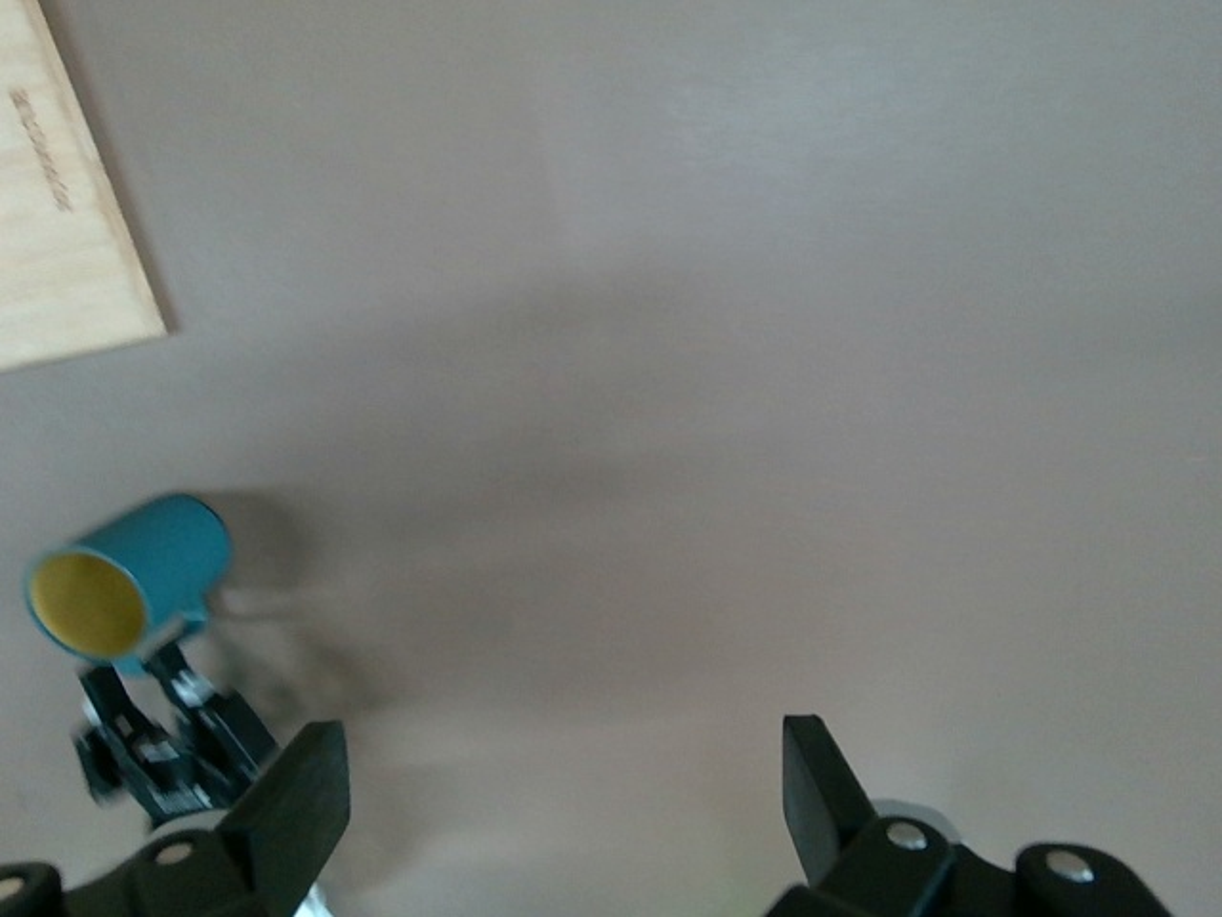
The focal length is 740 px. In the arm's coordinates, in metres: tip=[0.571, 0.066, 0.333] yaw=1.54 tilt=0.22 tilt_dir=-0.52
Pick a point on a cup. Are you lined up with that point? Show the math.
Cup: pixel (146, 564)
Where the gripper would land: (647, 396)
Gap right in the image ≈ -0.310 m
Gap up in the image ≈ -0.092 m
Image right, in the arm's axes = (cos(yaw), sin(yaw)) = (cos(1.54), sin(1.54)) = (0.031, 1.000)
Image up, in the arm's axes = (-sin(yaw), cos(yaw)) = (-1.000, 0.031)
Move = gap right × image right + gap up × image up = -0.310 × (0.031, 1.000) + (-0.092) × (-1.000, 0.031) = (0.082, -0.313) m
New position = tip + move = (0.571, 0.066) + (0.082, -0.313) = (0.653, -0.247) m
Distance to move = √(0.082² + (-0.313)²) = 0.324 m
Lined up (within 0.02 m)? 0.324 ≥ 0.02, so no
